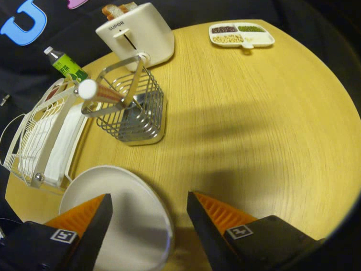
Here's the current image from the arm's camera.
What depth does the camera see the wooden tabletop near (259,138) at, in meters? Maybe 0.176 m.
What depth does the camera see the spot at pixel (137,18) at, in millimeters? That's 204 mm.
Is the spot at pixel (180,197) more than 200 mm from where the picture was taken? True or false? false
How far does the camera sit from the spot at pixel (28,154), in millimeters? That's 346 mm.
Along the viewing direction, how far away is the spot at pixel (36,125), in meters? Close to 0.424 m.
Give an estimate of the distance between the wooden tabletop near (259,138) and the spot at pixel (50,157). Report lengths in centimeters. It's about 43.0 cm.
